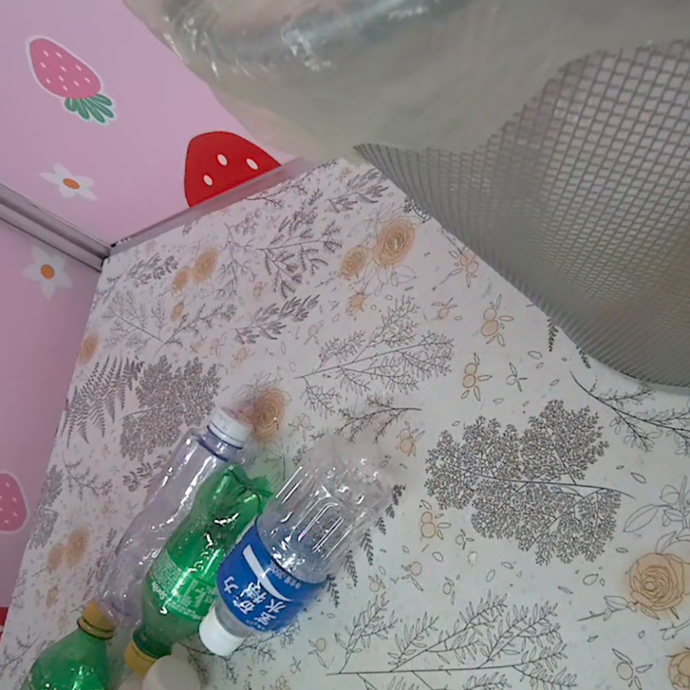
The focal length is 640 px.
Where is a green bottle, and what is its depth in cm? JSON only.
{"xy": [181, 579], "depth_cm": 46.1}
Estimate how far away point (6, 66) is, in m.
0.613
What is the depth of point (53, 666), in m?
0.531
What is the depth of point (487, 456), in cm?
40.7
